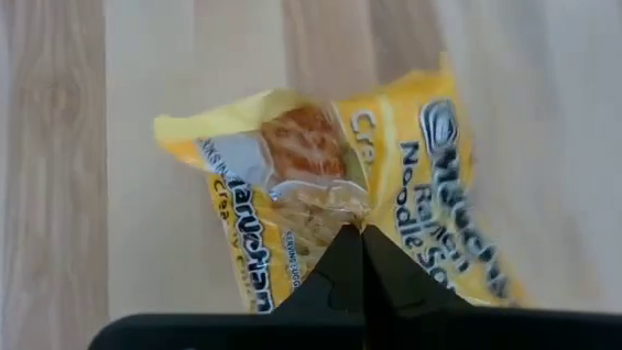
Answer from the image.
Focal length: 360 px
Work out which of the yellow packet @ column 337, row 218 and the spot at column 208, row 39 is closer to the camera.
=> yellow packet @ column 337, row 218
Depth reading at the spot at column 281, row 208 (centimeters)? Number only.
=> 11.8
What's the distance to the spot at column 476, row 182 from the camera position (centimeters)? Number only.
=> 16.2
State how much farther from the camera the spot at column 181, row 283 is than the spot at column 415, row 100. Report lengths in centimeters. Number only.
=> 3.0
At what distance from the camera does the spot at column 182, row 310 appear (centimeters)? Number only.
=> 15.5
